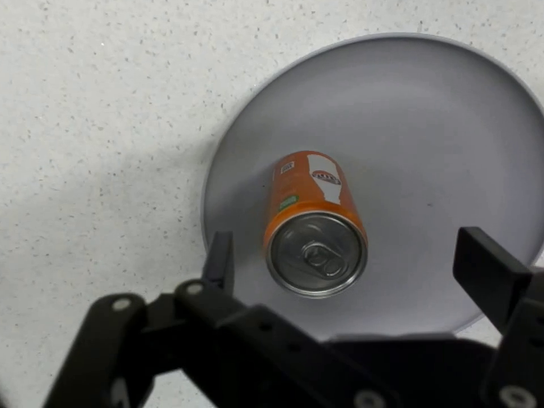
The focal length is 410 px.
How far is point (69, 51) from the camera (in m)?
0.277
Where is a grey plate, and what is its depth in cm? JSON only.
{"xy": [400, 102], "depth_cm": 28.8}
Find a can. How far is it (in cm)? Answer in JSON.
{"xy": [314, 238], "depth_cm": 21.5}
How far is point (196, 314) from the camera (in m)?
0.102
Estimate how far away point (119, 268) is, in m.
0.349
